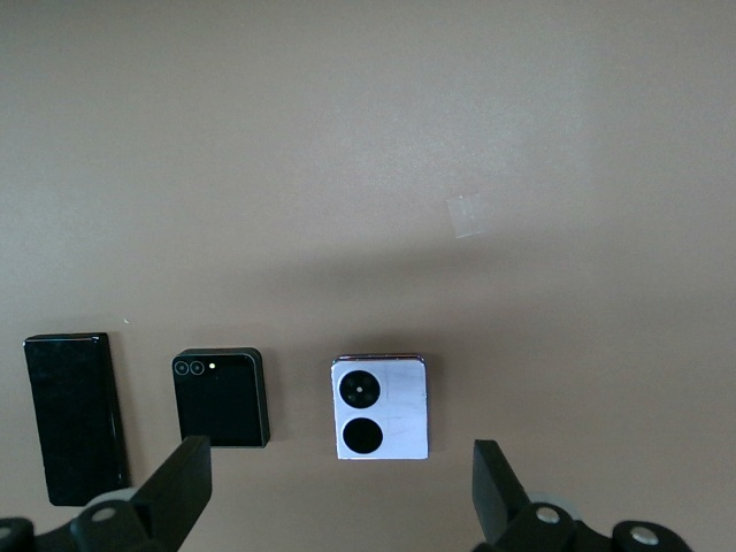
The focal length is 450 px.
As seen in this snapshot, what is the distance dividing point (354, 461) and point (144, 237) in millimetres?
256

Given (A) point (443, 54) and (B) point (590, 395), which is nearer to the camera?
(A) point (443, 54)

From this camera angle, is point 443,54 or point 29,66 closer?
point 443,54

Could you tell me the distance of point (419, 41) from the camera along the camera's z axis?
0.317m

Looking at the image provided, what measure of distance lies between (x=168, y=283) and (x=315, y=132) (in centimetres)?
17.2

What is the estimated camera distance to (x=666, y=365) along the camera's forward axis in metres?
0.340

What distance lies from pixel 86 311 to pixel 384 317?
255 mm

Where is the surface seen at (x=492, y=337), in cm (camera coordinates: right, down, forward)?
(9.5, 4.4, 34.9)

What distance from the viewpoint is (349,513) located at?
0.387m

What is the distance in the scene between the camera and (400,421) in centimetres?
35.2

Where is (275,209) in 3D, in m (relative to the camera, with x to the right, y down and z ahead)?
(-0.075, -0.055, 0.347)

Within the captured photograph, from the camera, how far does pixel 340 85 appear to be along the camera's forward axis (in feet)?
1.072

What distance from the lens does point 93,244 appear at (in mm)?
366

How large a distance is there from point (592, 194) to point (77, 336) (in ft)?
1.410

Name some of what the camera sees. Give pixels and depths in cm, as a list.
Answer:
- small squarish black phone [222,397]: 36.3 cm
- long slim black slab [75,416]: 38.4 cm
- lilac phone [382,408]: 35.1 cm

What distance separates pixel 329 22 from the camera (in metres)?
0.320

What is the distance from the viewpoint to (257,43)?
0.327 meters

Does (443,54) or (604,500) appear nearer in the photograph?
(443,54)
